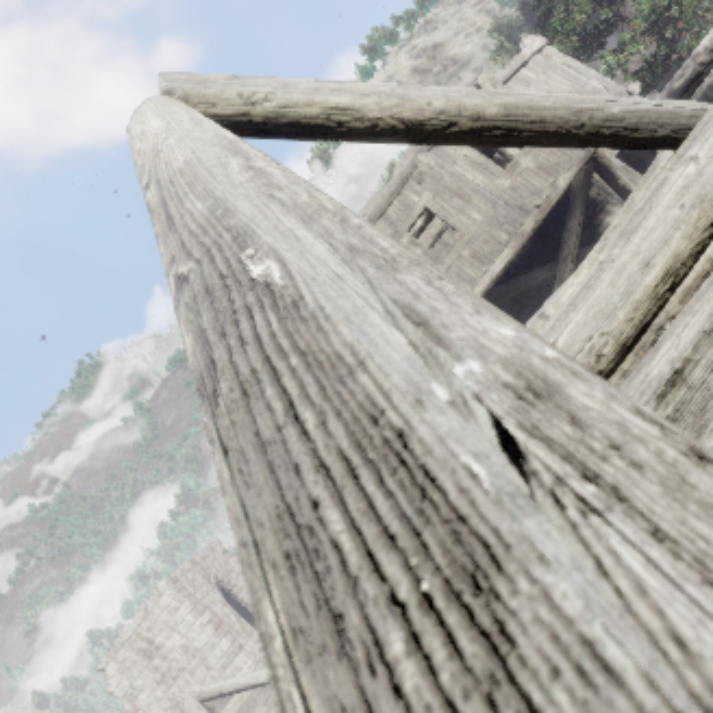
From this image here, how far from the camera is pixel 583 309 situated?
166 inches

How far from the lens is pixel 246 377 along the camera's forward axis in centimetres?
84

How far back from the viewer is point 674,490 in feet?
1.48

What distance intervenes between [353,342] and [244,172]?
104cm

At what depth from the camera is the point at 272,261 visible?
103cm

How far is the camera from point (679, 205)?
13.4 feet

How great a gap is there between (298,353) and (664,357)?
1621 millimetres

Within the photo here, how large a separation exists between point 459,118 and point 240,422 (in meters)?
4.78

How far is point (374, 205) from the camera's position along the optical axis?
49.1ft

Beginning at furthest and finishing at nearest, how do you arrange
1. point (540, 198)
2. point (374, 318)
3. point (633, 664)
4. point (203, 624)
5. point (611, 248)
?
point (203, 624), point (540, 198), point (611, 248), point (374, 318), point (633, 664)

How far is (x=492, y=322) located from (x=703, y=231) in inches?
156

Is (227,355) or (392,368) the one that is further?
(227,355)

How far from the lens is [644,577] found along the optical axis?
396 millimetres

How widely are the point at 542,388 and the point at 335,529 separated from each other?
201 mm

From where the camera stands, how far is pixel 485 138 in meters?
5.27

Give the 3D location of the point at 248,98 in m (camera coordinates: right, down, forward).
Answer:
(-0.74, -1.80, 4.64)

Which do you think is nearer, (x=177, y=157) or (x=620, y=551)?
(x=620, y=551)

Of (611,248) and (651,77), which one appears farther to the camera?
(651,77)

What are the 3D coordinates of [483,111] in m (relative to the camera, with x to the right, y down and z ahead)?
(1.00, -1.92, 5.14)

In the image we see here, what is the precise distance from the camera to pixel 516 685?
387mm

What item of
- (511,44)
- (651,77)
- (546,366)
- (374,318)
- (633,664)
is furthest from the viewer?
(511,44)

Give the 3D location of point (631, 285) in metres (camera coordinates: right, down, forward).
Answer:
(1.67, -0.44, 4.10)

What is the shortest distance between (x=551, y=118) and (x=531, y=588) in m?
5.51
